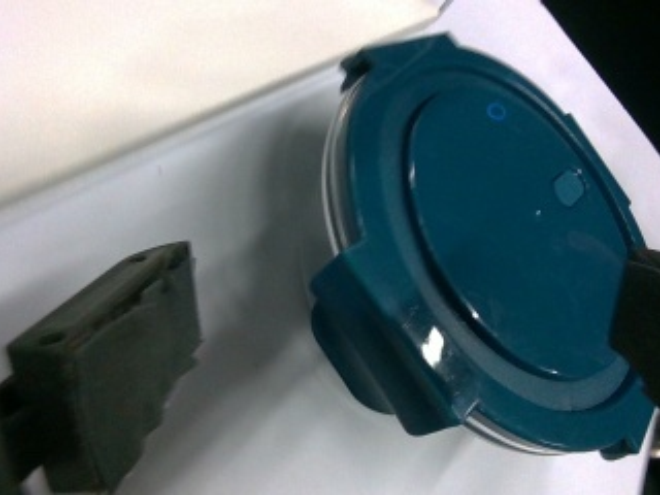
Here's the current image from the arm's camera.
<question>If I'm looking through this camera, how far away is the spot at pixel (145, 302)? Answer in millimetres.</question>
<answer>73</answer>
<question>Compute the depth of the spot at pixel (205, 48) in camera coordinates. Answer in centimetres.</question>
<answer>18.4</answer>
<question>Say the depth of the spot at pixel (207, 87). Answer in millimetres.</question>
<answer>178</answer>
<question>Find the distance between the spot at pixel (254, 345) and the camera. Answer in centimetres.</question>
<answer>15.9</answer>
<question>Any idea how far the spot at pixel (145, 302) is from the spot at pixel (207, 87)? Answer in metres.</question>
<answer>0.128</answer>
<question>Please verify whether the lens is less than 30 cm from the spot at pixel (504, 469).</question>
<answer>yes</answer>
